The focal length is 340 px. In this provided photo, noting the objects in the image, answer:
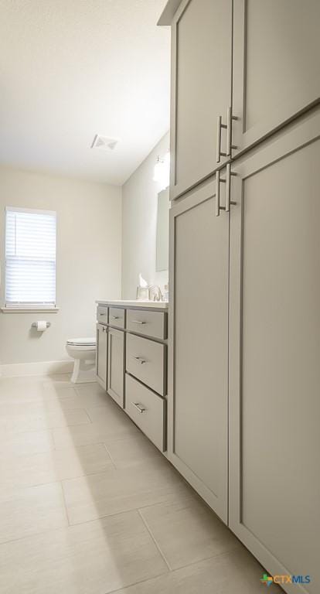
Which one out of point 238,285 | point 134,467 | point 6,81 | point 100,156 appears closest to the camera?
point 238,285

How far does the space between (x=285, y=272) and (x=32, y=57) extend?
214cm

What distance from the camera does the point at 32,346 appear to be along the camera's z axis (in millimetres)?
3773

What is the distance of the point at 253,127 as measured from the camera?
37.7 inches

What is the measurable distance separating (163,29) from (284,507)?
7.36 ft

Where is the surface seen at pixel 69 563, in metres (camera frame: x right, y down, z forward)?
(-0.28, 0.83, 1.06)

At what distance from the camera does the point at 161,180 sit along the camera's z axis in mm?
2879

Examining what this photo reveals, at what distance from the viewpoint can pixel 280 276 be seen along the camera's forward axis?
854 mm

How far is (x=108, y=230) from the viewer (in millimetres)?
4152

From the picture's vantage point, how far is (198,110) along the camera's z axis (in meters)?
1.30

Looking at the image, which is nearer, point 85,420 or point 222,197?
point 222,197

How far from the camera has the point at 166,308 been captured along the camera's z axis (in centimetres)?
154

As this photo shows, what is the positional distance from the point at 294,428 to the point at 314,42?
2.88 feet

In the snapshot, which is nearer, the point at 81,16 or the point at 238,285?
the point at 238,285

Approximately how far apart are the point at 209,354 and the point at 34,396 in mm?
2260

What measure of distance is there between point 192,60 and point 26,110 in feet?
5.80

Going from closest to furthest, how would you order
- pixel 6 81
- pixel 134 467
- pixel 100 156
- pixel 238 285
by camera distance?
1. pixel 238 285
2. pixel 134 467
3. pixel 6 81
4. pixel 100 156

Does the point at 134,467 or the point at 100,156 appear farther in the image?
the point at 100,156

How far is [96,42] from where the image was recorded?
6.40 feet

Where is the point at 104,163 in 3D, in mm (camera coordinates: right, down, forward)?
(-578, -1394, 3557)

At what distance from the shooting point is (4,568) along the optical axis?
1.04m

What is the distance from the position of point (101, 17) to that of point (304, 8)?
4.72 ft

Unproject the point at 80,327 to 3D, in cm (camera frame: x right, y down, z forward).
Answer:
(-94, 36, 400)
